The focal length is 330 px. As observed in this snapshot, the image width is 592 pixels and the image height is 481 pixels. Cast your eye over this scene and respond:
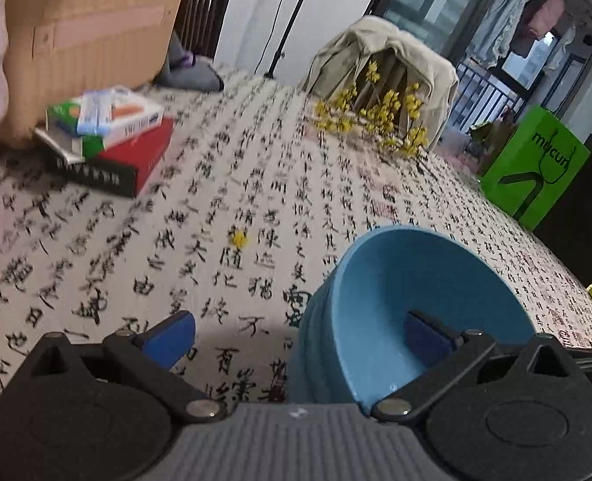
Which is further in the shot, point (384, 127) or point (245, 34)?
point (245, 34)

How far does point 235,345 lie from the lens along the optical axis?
0.219 m

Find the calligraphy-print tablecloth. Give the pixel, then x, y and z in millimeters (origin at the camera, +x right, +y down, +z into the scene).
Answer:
(238, 213), at (-57, -27, 319)

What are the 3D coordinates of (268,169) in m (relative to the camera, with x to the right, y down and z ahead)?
(-0.034, -0.087, 0.397)

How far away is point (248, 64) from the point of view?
5.622ft

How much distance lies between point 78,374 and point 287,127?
1.647 feet

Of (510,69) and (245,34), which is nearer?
(245,34)

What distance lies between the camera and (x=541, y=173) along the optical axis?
0.624 metres

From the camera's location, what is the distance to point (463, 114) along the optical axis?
368.8 cm

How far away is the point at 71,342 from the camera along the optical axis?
6.58 inches

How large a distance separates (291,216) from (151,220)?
14.7 centimetres

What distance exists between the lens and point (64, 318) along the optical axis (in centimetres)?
17.5

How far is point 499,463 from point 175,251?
0.256 meters

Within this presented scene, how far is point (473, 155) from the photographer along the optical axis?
12.326 ft

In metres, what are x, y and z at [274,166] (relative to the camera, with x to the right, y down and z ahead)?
(-0.027, -0.093, 0.407)

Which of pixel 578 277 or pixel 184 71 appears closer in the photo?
pixel 184 71

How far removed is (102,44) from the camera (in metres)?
0.262

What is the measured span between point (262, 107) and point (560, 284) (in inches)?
29.38
